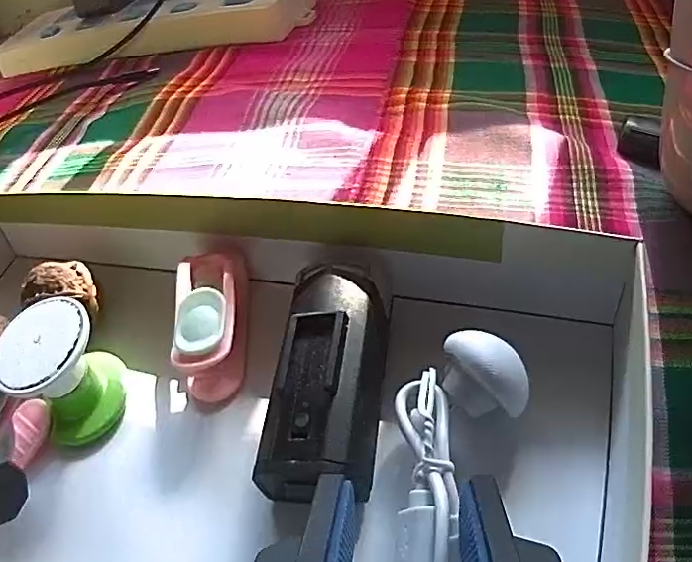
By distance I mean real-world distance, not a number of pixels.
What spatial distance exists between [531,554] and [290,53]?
316 millimetres

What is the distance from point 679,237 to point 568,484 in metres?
0.110

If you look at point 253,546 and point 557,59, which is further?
point 557,59

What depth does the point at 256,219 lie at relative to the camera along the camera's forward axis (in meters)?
0.184

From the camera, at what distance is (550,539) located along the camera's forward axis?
0.129 metres

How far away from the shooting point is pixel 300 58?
13.10 inches

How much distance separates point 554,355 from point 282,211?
0.089m

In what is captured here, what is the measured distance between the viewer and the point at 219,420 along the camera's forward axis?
0.550 ft

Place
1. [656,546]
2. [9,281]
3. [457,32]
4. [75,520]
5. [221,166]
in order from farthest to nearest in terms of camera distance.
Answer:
[457,32] > [221,166] > [9,281] > [75,520] > [656,546]

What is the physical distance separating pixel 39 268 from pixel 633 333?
179mm

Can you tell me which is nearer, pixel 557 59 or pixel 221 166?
pixel 221 166

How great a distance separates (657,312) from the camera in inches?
6.86

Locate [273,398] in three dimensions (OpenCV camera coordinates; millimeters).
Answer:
(-19, 29, 151)

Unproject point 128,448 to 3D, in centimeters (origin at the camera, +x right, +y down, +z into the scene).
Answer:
(-6.4, 4.7, 16.5)

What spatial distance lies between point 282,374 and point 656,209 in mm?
152

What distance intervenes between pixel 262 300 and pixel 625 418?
0.117 meters

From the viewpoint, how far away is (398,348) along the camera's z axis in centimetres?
17.6

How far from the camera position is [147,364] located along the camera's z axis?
0.186 metres

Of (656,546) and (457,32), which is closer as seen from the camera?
(656,546)

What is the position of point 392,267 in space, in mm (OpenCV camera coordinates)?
(14, -4, 180)

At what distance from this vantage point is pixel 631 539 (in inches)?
4.02

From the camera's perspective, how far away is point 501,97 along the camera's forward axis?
27.6cm

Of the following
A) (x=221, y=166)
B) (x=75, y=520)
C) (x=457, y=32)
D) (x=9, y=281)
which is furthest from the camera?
(x=457, y=32)
